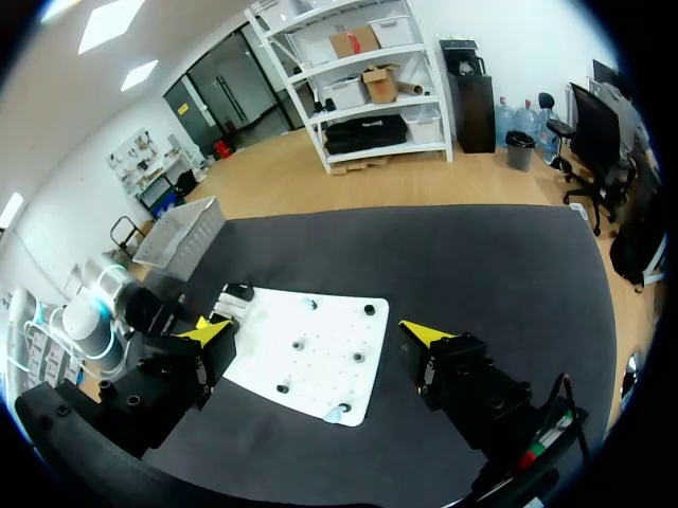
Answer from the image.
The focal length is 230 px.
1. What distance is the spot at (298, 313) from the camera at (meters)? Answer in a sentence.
In camera coordinates, the spot at (298, 313) has a depth of 0.304 m.
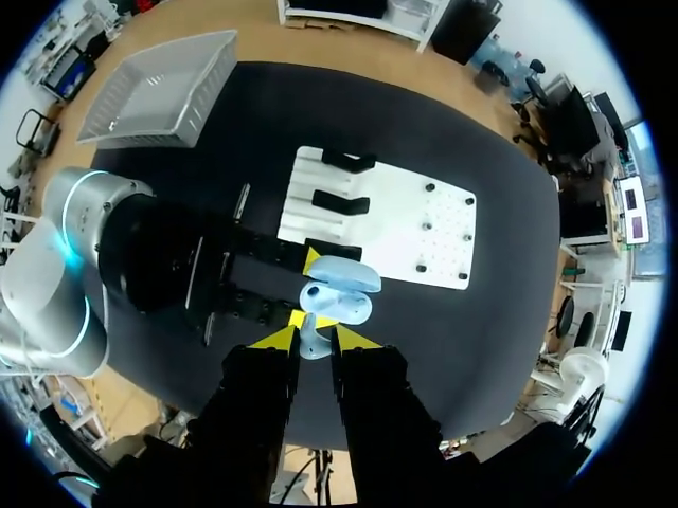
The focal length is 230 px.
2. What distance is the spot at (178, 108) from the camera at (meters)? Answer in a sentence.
In camera coordinates, the spot at (178, 108) has a depth of 0.294 m.
